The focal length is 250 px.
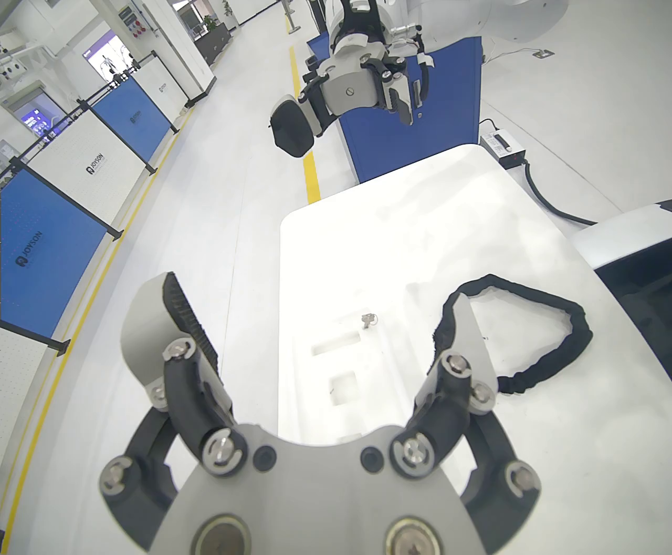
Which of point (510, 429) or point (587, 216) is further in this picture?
point (587, 216)

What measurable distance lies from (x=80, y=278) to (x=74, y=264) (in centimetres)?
15.9

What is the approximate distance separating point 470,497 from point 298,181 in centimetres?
214.6

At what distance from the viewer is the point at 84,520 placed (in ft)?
3.830

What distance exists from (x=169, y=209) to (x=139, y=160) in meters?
1.579

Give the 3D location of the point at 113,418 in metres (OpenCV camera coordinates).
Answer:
(-1.286, 0.837, 1.467)

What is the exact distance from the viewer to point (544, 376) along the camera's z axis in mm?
340

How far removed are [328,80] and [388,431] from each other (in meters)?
0.305

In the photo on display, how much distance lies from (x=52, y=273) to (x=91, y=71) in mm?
4336

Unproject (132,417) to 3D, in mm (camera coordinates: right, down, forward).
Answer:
(-1114, 792, 1413)

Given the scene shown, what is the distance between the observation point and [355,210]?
2.281 ft

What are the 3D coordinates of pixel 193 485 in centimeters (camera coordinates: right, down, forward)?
(-2.9, 4.5, 5.3)

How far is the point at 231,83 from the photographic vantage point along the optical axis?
4.896m

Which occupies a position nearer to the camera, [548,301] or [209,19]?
[548,301]

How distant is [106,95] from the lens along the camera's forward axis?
3.197m

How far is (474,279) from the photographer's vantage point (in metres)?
0.467

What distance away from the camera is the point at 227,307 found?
5.152ft

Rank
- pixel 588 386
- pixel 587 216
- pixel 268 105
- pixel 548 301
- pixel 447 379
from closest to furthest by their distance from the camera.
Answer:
1. pixel 447 379
2. pixel 588 386
3. pixel 548 301
4. pixel 587 216
5. pixel 268 105

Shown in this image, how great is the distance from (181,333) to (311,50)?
138.3 centimetres

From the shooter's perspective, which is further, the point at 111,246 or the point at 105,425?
the point at 111,246

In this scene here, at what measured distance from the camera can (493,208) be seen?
53.0 cm

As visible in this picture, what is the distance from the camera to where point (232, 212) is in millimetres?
2156

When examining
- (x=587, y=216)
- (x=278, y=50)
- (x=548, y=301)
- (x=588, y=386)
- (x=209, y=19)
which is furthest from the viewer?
(x=209, y=19)
